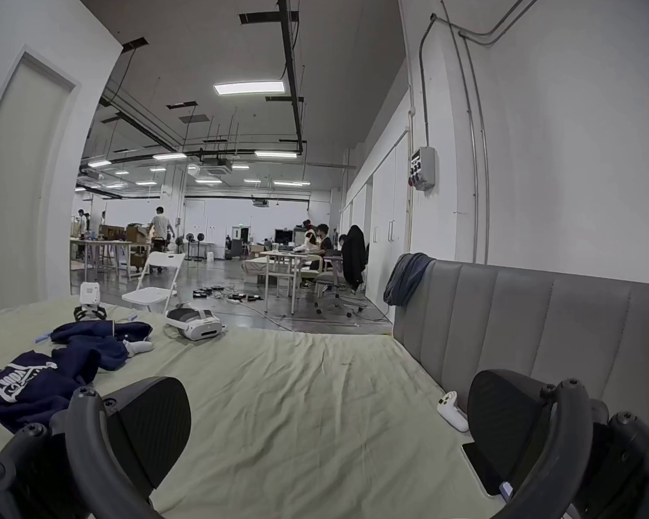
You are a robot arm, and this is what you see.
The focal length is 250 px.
Prompt: depth from camera for the surface at (227,315)
Answer in cm. Round it. Answer in JSON.
Response: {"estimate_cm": 269}

Prompt: How far into the scene is the surface at (413,246), counting from the camera in cm? Round it. Answer in JSON.
Response: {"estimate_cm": 247}

Prompt: How far does the surface at (450,433) lie from the point of view of this shot in cm? Round it. Answer in JSON.
Response: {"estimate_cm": 41}

